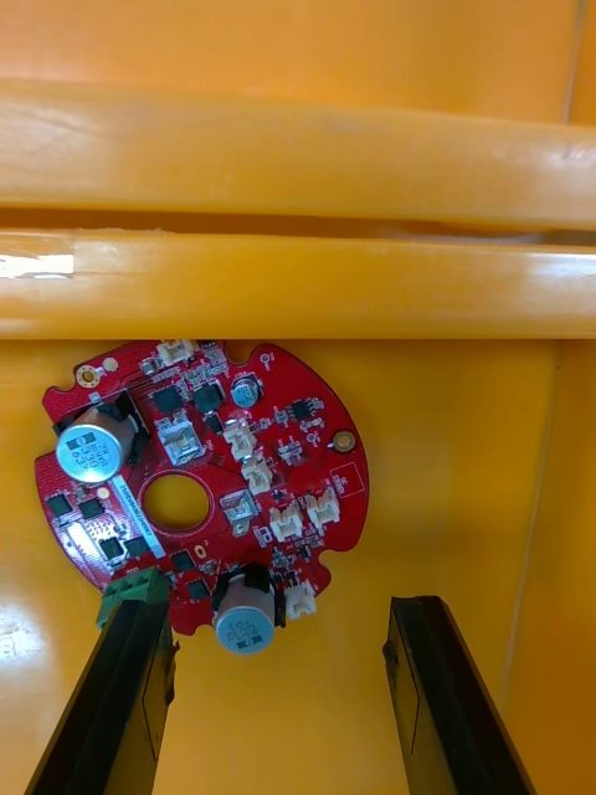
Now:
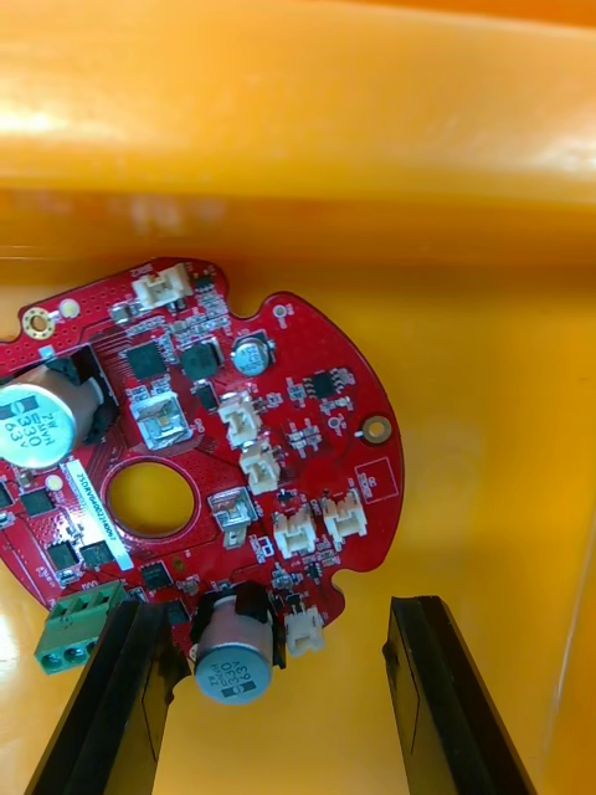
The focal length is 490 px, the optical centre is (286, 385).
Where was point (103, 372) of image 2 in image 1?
[137, 409]
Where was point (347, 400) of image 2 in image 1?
[319, 420]
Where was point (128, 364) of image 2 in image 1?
[155, 402]
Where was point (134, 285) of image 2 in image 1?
[157, 347]
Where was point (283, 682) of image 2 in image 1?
[284, 642]
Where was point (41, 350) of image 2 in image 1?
[90, 396]
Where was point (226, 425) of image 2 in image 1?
[230, 444]
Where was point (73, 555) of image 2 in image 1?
[119, 548]
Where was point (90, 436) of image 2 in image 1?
[131, 458]
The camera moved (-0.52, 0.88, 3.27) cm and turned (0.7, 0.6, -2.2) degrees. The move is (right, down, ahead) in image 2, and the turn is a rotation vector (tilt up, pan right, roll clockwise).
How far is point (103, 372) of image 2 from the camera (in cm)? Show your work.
Match in image 1: (137, 409)
Lens distortion: small
Without the rotation = (137, 409) rotated by (-0.7, -0.6, 2.2) degrees = (130, 409)
Disparity in y = 409 − 372 = 37 px
Pixels from centre = 409 − 385 = 24 px
Depth = (focal length × move down − pixels from centre × move ahead) ÷ disparity = (490 × 0.88 − 24 × 3.27) ÷ 37 = (431.2 − 78.48) ÷ 37 = 352.72 ÷ 37 = 9.5 cm
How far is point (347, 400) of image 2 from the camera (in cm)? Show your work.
Match in image 1: (319, 420)
Lens distortion: small
Without the rotation = (319, 420) rotated by (-0.7, -0.6, 2.2) degrees = (312, 427)
Disparity in x = 312 − 347 = -35 px
Pixels from centre = 312 − 286 = 26 px
Depth = (focal length × move right − pixels from centre × move ahead) ÷ disparity = (490 × (-0.52) − 26 × 3.27) ÷ (-35) = (-254.8 − 85.02) ÷ (-35) = -339.82 ÷ (-35) = 9.7 cm
